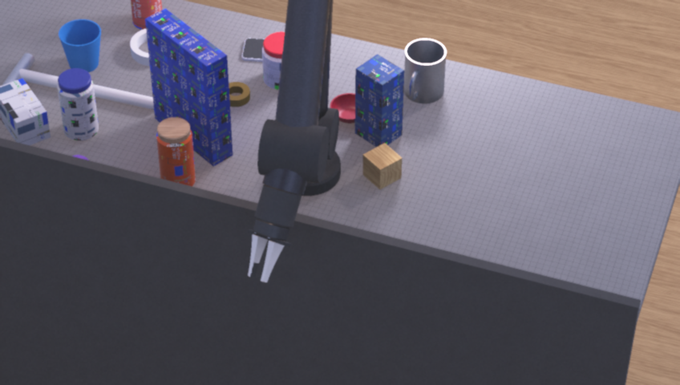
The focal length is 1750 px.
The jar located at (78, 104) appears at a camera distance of 3.51 metres.
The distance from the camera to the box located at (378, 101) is 3.48 metres.
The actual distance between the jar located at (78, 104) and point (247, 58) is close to 0.43 metres.
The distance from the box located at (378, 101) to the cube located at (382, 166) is 0.13 metres.
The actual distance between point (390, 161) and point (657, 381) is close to 0.95 metres.
